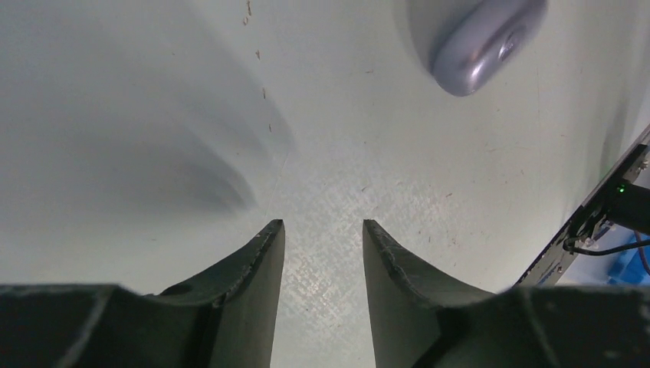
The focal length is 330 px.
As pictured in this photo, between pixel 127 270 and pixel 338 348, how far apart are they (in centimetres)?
16.3

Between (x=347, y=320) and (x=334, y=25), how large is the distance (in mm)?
187

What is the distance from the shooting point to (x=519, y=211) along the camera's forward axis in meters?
0.337

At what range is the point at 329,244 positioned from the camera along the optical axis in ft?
0.631

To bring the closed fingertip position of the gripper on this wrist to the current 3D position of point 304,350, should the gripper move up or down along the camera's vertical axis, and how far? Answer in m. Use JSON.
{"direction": "down", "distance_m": 0.090}

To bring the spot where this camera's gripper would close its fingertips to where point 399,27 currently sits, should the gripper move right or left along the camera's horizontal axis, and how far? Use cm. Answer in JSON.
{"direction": "right", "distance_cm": 3.8}

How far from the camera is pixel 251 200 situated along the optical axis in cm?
15.1

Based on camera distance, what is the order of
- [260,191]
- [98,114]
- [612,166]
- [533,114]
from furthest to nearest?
[612,166]
[533,114]
[260,191]
[98,114]

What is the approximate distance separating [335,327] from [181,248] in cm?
13.1

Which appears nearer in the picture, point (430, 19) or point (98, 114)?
point (98, 114)

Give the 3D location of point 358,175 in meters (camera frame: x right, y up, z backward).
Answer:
(0.017, 0.005, -0.185)

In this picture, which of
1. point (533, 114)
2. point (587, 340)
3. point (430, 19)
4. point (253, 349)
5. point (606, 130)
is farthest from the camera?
point (606, 130)

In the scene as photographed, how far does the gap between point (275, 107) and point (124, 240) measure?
0.079 meters

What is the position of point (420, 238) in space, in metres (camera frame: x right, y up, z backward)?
(0.069, -0.040, -0.246)

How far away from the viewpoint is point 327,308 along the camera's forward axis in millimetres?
214

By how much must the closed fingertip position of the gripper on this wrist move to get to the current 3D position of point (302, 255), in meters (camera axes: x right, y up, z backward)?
(-0.012, -0.020, -0.034)

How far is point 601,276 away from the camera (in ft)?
2.416

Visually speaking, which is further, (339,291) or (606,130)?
(606,130)

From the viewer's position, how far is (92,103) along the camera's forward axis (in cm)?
10.5

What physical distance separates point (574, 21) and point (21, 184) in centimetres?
35.6

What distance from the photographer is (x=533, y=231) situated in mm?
384

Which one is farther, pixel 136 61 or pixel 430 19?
pixel 430 19

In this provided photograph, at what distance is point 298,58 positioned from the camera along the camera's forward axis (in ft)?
0.457

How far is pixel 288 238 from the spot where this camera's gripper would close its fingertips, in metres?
0.031

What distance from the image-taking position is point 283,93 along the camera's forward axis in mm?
142

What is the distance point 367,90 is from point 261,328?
4.75 inches

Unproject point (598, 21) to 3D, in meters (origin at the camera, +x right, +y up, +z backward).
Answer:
(0.235, 0.142, -0.283)
